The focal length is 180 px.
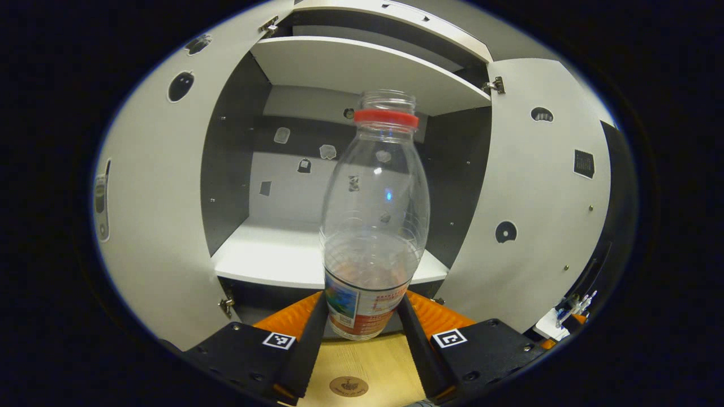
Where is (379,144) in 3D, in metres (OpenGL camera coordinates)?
(0.008, 0.031, -0.075)

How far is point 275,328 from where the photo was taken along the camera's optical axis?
2.96 inches

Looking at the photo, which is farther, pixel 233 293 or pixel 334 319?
pixel 233 293

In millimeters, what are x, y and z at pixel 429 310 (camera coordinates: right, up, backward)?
(47, -81, -100)

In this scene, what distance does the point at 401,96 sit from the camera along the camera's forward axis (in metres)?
0.07

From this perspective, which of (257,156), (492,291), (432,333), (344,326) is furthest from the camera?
(257,156)

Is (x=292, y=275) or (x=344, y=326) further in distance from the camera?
(x=292, y=275)

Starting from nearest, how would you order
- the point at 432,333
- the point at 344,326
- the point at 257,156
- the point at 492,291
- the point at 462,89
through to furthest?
1. the point at 432,333
2. the point at 344,326
3. the point at 492,291
4. the point at 462,89
5. the point at 257,156

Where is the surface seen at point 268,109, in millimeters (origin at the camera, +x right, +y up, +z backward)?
(-259, 307, -388)

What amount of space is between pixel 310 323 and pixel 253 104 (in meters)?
0.46

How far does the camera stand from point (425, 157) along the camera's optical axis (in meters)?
0.52

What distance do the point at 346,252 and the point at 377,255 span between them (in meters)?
0.01

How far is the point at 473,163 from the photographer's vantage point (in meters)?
0.33

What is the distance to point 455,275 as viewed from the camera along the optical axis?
1.029 feet

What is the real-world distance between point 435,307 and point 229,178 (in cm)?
40.4

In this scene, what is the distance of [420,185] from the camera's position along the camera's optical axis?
0.08m

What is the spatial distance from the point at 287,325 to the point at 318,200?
44.7 cm

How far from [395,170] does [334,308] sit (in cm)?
10.7

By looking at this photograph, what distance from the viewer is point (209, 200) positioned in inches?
8.67

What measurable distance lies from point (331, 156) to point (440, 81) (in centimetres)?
35.8

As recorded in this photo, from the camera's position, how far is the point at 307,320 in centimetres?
9.0

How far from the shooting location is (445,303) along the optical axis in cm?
30.6

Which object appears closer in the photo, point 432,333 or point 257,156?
point 432,333
